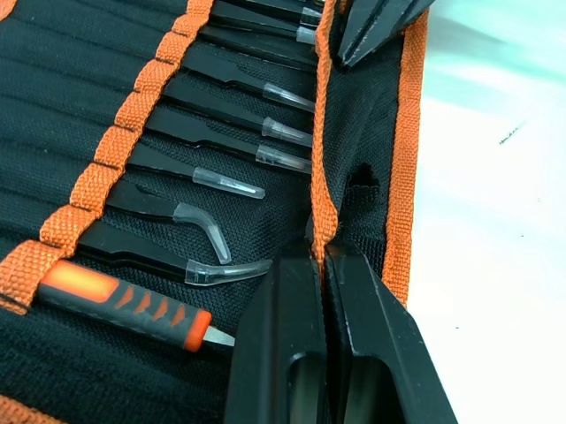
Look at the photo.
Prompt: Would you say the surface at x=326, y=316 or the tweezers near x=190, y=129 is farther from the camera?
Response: tweezers near x=190, y=129

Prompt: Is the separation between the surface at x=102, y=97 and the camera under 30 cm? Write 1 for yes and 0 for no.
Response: 1

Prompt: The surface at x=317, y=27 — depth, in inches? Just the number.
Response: 5.6

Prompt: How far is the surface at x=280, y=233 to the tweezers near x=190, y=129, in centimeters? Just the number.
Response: 4.7

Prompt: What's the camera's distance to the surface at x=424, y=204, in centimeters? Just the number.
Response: 11.8

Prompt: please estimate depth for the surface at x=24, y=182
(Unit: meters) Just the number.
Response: 0.097

